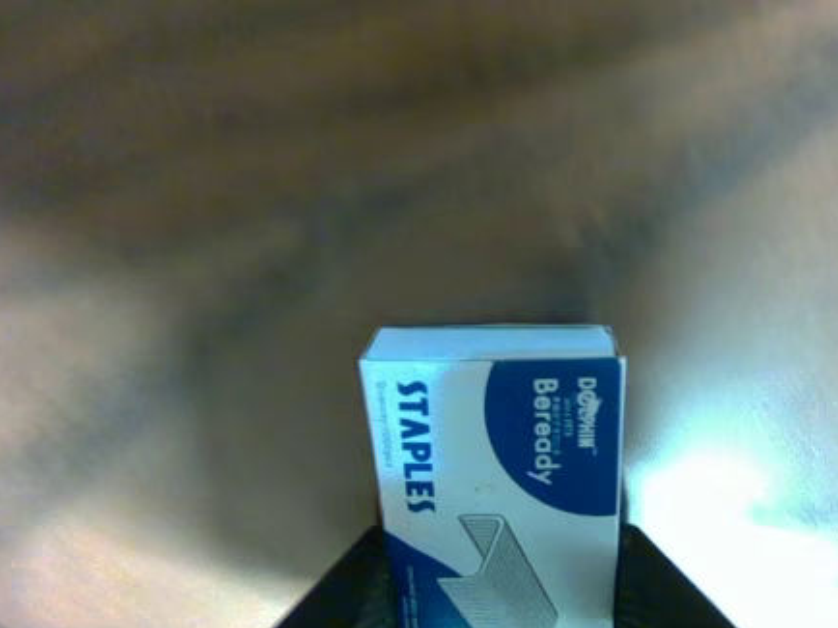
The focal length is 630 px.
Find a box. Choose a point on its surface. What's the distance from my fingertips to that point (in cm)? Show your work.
Where the fingertips would meet: pixel (498, 575), depth: about 9.5 cm
Box: pixel (491, 397), depth: about 7.3 cm
Ahead = object depth - fingertip depth = 7.3 - 9.5 = -2.2 cm
Right of the fingertips: about -0.1 cm
Down from the fingertips: about -2.9 cm
Total distance = sqrt(ahead^2 + right^2 + down^2) = sqrt((-2.2)^2 + (-0.1)^2 + (-2.9)^2) = 3.6 cm
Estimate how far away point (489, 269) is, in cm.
8.3
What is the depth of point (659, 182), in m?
0.079
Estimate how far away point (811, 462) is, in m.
0.092
